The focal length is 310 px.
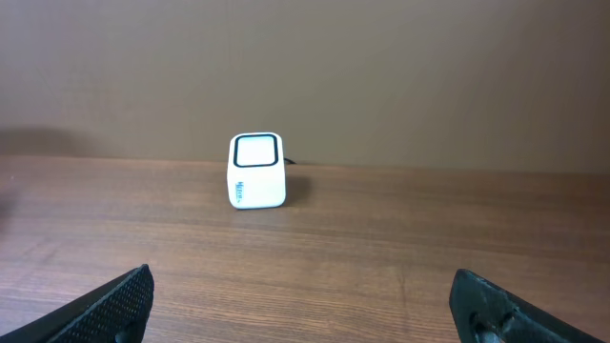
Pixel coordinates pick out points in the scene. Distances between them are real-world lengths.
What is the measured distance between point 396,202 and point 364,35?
28.7cm

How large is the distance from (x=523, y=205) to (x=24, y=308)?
2.193ft

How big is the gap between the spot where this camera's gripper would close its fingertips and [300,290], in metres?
0.26

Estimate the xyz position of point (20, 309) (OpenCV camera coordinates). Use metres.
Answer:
(-0.296, 0.146, 0.323)

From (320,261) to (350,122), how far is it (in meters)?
0.31

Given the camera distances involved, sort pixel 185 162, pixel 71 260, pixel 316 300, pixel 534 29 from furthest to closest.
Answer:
pixel 185 162, pixel 534 29, pixel 71 260, pixel 316 300

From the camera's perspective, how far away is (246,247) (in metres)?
0.41

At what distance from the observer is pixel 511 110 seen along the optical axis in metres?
0.55

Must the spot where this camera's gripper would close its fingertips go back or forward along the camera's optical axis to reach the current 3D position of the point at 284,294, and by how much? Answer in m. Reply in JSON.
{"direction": "forward", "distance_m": 0.239}

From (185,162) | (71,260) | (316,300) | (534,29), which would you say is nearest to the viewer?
(316,300)

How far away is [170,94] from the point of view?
2.043 feet

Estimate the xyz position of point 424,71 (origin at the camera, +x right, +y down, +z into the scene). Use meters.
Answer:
(0.215, -0.173, 0.539)

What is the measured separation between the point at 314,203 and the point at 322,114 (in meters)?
0.19

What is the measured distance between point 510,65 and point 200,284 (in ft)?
1.91

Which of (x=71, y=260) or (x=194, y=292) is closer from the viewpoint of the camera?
(x=194, y=292)

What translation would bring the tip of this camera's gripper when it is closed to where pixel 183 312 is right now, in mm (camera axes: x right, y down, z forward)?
(-121, 110, 221)

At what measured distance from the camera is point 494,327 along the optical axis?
0.07m

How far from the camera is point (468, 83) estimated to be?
1.763 ft

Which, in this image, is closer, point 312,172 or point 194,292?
point 194,292

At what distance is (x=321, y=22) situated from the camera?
0.53 meters

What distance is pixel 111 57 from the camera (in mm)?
604

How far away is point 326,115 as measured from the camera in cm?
59.9

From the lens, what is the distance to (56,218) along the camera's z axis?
0.48 m

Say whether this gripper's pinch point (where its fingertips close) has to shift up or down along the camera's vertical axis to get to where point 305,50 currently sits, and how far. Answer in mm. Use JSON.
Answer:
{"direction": "up", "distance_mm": 250}

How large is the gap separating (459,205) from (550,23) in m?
0.32

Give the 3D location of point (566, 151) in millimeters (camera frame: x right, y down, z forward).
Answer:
(490, -35, 566)

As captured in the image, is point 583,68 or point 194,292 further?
point 583,68
